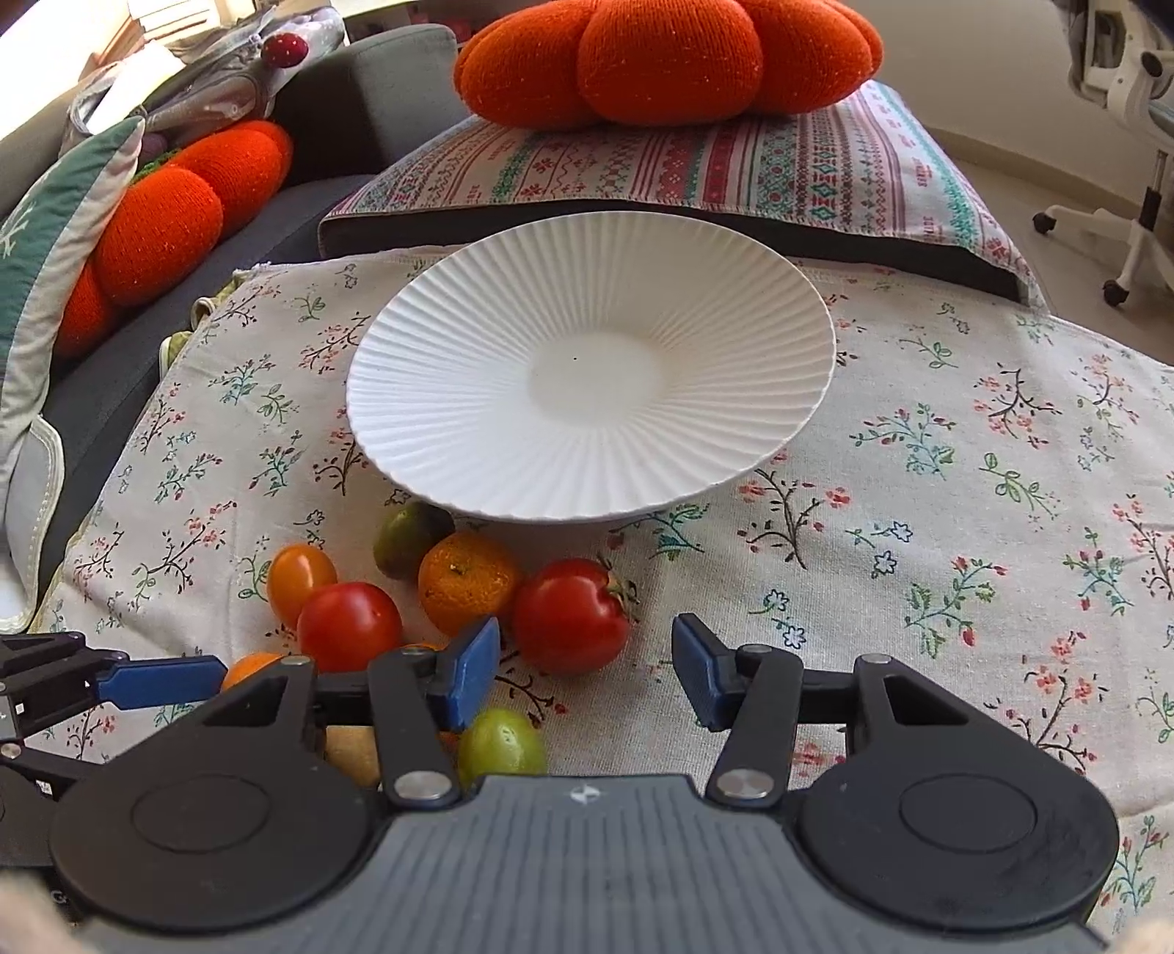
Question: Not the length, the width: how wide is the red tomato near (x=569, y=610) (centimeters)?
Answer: My estimate is 3.6 centimeters.

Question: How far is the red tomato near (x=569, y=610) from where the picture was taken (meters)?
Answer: Roughly 0.163 meters from the viewpoint.

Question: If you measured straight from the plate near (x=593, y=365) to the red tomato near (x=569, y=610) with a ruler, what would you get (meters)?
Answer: The distance is about 0.140 meters.

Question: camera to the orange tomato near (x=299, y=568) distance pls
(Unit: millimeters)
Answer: Close to 195 millimeters.

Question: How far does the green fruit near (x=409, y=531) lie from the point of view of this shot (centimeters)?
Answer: 19.7 centimeters or so.

